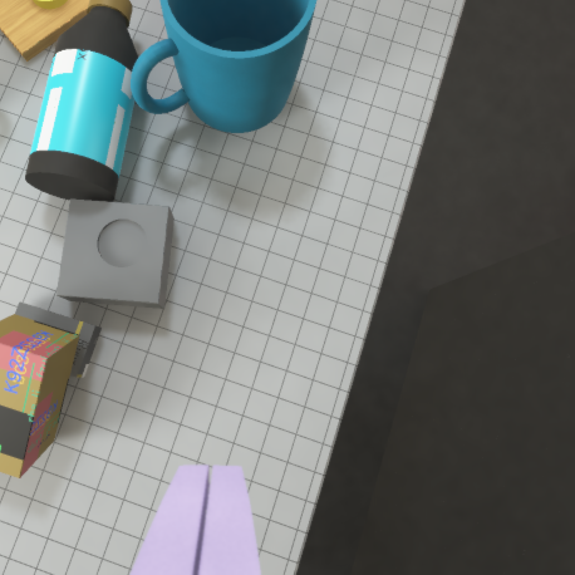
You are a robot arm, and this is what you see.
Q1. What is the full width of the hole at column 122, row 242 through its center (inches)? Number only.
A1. 1.3

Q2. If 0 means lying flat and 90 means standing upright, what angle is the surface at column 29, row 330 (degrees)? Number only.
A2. 69

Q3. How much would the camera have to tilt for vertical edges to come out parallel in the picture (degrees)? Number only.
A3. 79

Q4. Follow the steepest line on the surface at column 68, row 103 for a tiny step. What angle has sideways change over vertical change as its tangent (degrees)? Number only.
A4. 85

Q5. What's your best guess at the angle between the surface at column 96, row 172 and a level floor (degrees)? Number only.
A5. 47

